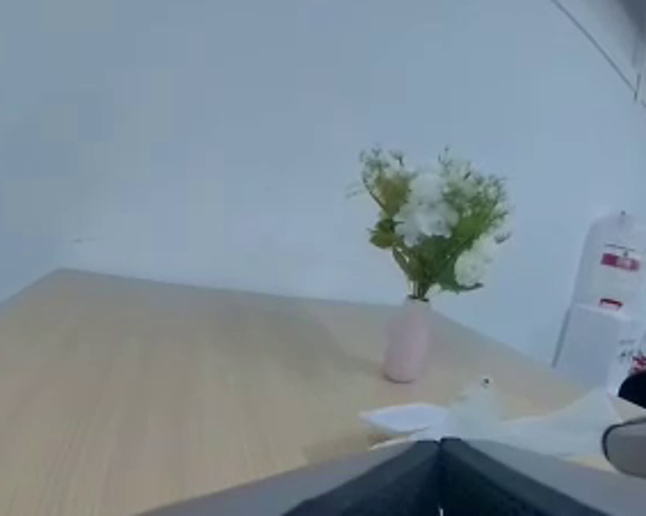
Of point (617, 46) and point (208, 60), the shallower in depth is point (208, 60).
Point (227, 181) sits 81 cm from the camera.
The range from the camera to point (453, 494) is 8 cm.
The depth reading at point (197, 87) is 76 cm.
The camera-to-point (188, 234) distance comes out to 81 cm.
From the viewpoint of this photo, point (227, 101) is 78 cm away.
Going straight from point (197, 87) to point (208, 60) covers 7 cm.
